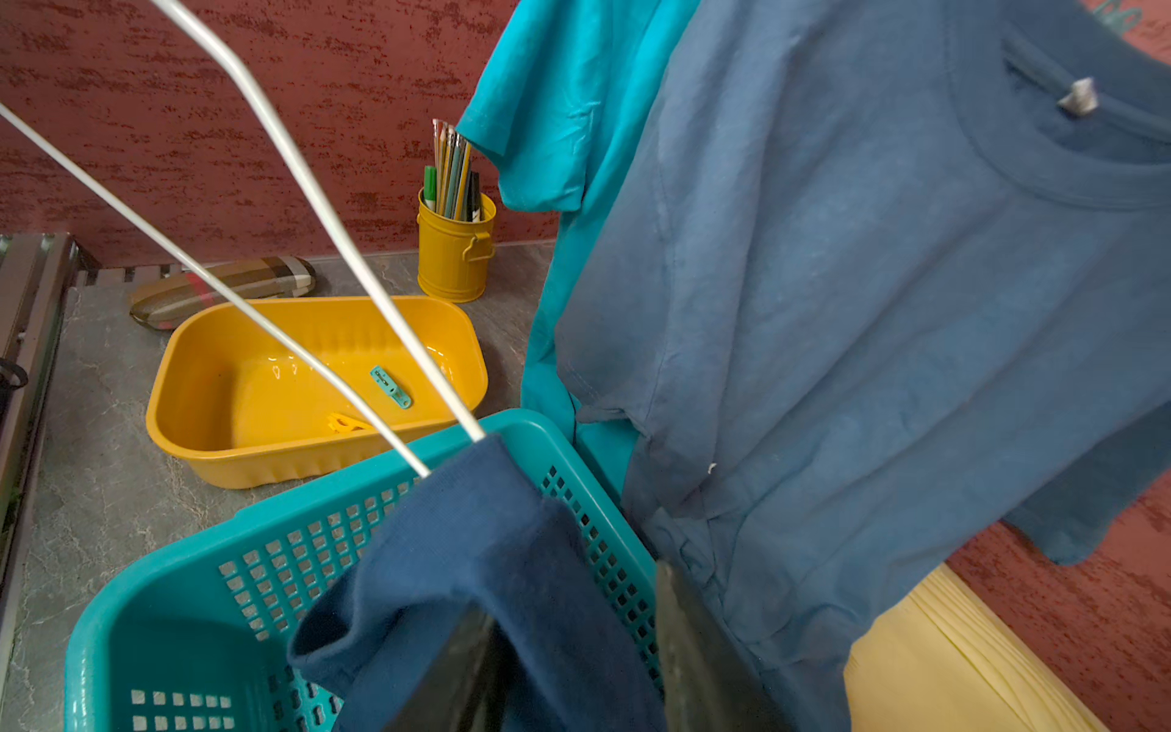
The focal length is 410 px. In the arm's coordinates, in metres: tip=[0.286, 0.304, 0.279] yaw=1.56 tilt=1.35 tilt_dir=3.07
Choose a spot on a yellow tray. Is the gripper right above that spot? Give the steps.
Yellow tray: at (241, 407)
Going straight down, the gripper lands at: (580, 592)
Offset right in the image ≈ -0.257 m
Offset up in the image ≈ 0.222 m
Image right, in the arm's axes = (cos(yaw), sin(yaw)) = (cos(1.56), sin(1.56)) = (0.011, 1.000)
Image up, in the arm's axes = (-sin(yaw), cos(yaw)) = (-1.000, 0.011)
Move = offset right × image right + offset up × image up = -0.257 × (0.011, 1.000) + 0.222 × (-1.000, 0.011) = (-0.225, -0.255) m
New position = tip + move = (0.286, 0.304) + (-0.225, -0.255) = (0.061, 0.049) m
Length of the move = √((-0.225)² + (-0.255)²) = 0.340 m
Lined up (within 0.02 m)? 0.340 ≥ 0.02, so no
